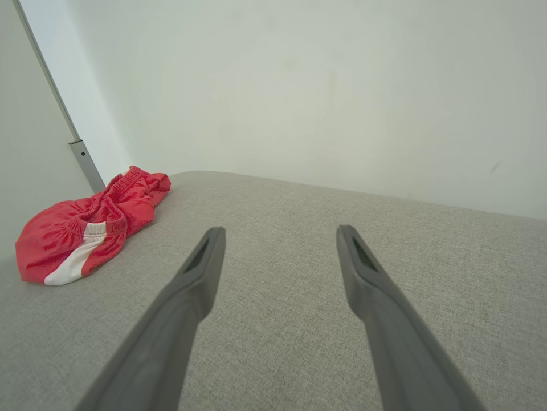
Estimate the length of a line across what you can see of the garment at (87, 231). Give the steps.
Actual size ≈ 20.7 cm
Edge pixels: (18, 266), (166, 192)
Apparent size = √((166 - 18)² + (266 - 192)²) = 165 px
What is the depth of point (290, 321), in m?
0.201
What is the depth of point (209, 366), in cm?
18.3
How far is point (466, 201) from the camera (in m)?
0.464
